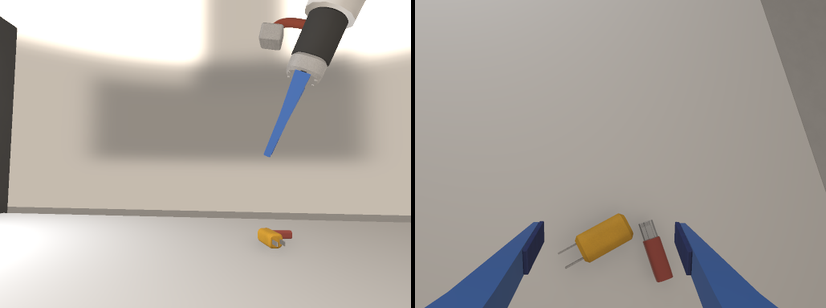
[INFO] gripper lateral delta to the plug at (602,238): left: 0.9 centimeters
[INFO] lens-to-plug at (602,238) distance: 28.4 centimeters
